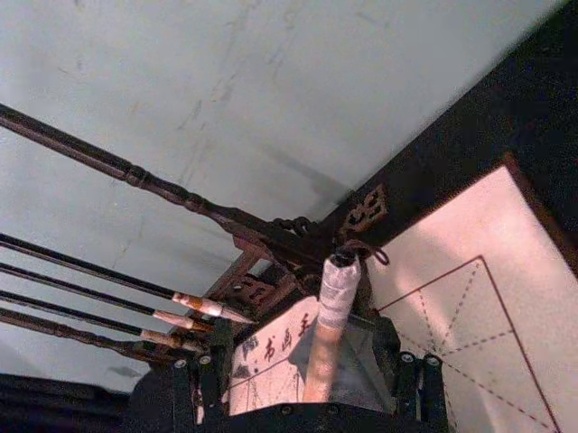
If I'm looking through this camera, how far away is pixel x=74, y=250?
Answer:
Looks like 48.2 centimeters.
Distance of pixel x=205, y=115 from the lens?
Answer:
It's about 32.4 centimeters away.
Give me the direct distance from the handle at x=330, y=326 to pixel x=531, y=310.
Answer:
Best guess: 11.8 centimeters.
Of pixel x=271, y=296 and the handle at x=330, y=326, which is a longer way from the camera?
Answer:
That's pixel x=271, y=296.
As seen in the photo, which lies farther from the camera: pixel x=486, y=138 or pixel x=531, y=310?
Answer:
Pixel x=486, y=138, by depth.
Looking at this photo, what's the depth of pixel x=459, y=20?
Answer:
About 26.3 centimeters from the camera.
What's the distance between pixel x=100, y=71 and pixel x=74, y=250?
Answer:
Straight line: 28.7 centimeters.
Find the depth of pixel x=100, y=71.
Answer:
Estimated at 29.2 centimeters.
